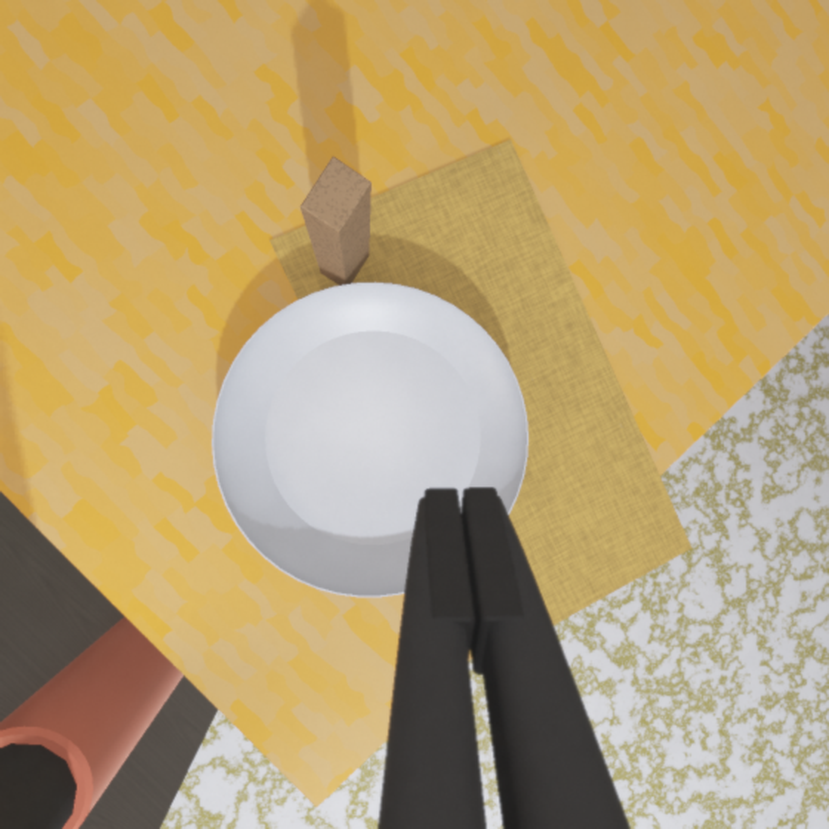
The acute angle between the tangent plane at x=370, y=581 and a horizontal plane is 45 deg.
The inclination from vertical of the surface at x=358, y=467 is 90 deg.
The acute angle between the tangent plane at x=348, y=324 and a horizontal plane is 31 deg.
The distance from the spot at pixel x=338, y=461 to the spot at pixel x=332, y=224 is 16.9 cm.
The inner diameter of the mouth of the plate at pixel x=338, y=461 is 21.9 cm.
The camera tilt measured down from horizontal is 83 deg.
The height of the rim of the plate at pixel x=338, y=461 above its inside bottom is 2.5 cm.
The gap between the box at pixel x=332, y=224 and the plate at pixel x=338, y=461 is 0.4 cm.
